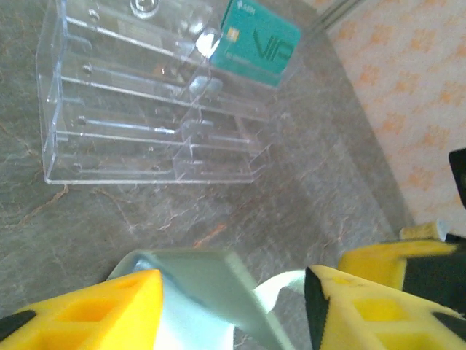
To center the teal card on the tool axis, the gripper moves 0.021 m to the right and 0.067 m up.
To center the tray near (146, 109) on the tool axis, the gripper moves 0.079 m to the left and 0.013 m up.
The teal card lies ahead of the gripper tips, along the gripper axis, by 0.203 m.
Along where the gripper points, the separation between its tips and the tray is 0.189 m.
